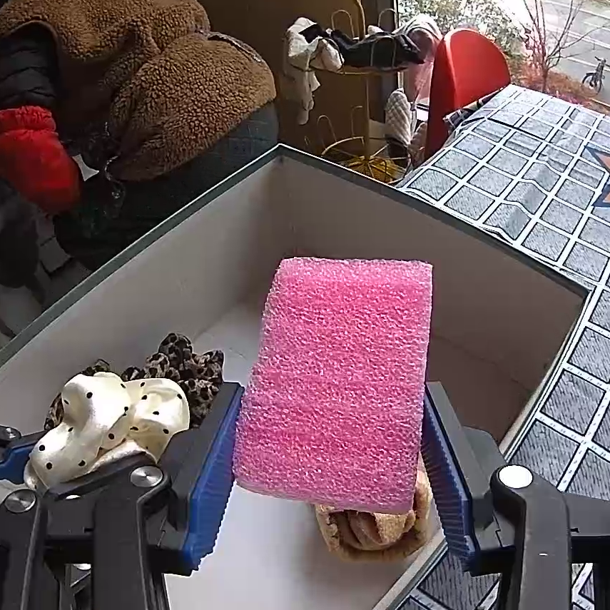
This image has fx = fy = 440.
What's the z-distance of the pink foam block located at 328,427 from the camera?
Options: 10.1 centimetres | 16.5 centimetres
10.1 centimetres
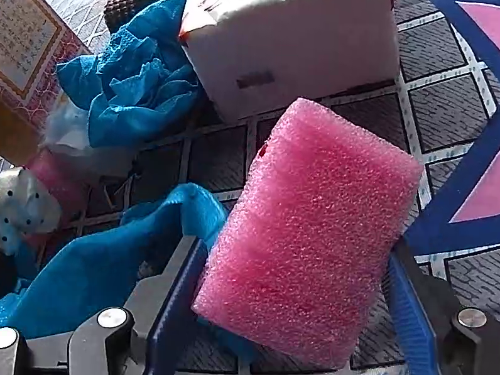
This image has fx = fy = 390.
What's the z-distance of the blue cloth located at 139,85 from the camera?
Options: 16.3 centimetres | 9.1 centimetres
16.3 centimetres
